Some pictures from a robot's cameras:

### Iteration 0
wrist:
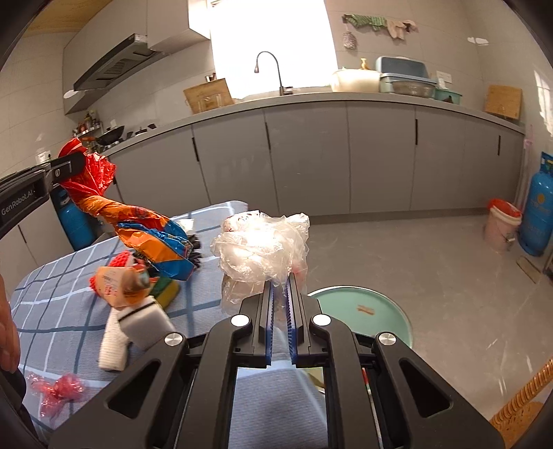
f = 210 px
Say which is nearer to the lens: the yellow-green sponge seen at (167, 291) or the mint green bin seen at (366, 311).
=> The yellow-green sponge.
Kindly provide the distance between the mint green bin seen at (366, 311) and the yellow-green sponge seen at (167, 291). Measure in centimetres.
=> 35.6 centimetres.
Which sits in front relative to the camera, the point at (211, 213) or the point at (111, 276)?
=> The point at (111, 276).
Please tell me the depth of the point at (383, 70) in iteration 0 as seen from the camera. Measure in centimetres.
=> 100.6 centimetres.
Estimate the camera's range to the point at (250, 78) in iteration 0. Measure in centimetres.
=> 133.6 centimetres.

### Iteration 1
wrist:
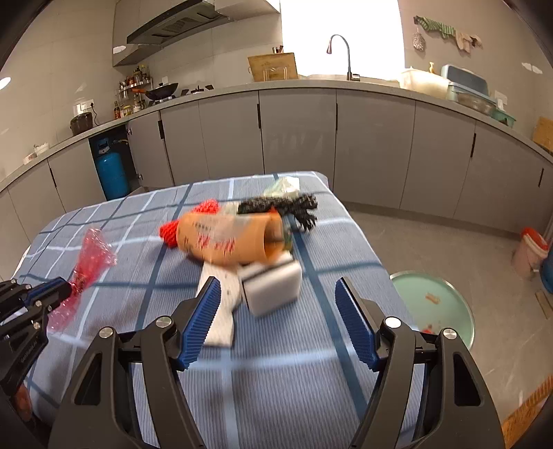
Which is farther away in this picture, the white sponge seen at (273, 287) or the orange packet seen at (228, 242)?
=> The orange packet.

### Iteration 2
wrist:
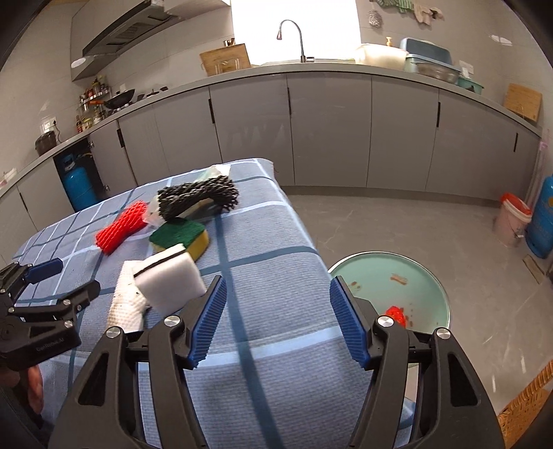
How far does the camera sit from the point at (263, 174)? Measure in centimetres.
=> 41.6 centimetres.
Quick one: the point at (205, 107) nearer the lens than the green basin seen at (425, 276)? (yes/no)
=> No.
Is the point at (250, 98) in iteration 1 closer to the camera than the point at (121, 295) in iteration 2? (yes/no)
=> No.
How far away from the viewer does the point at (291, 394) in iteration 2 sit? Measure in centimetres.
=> 11.3 centimetres.

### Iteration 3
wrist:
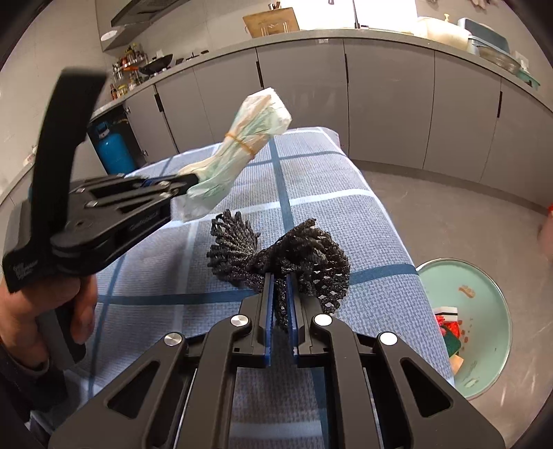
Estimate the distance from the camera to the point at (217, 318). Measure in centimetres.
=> 14.9 centimetres.
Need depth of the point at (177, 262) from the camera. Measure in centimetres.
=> 19.4 centimetres.
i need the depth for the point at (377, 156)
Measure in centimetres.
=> 99.8 centimetres.
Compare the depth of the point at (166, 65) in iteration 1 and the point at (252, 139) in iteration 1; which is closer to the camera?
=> The point at (252, 139) in iteration 1.
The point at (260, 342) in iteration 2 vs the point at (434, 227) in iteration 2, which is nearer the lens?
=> The point at (260, 342) in iteration 2.
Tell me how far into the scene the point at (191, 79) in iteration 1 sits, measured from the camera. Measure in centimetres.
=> 154.9 centimetres.
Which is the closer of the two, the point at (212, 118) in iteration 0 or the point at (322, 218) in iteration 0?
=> The point at (212, 118) in iteration 0.
